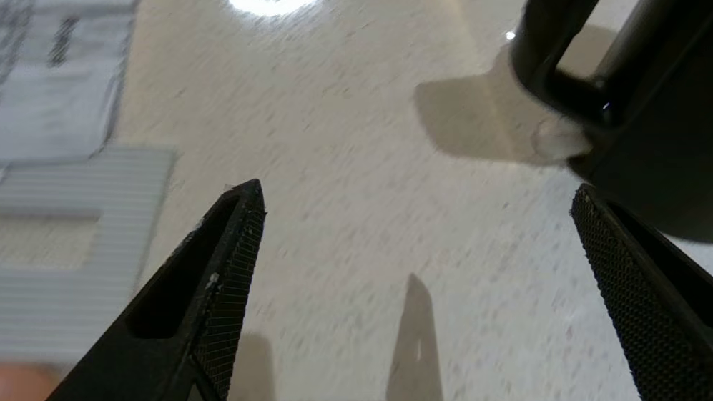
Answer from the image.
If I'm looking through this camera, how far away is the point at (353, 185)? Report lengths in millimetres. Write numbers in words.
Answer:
two hundred fifty-six millimetres
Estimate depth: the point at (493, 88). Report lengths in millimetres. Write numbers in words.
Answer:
two hundred eighty-three millimetres
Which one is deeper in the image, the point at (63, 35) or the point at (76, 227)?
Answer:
the point at (63, 35)
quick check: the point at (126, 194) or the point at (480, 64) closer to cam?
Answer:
the point at (126, 194)
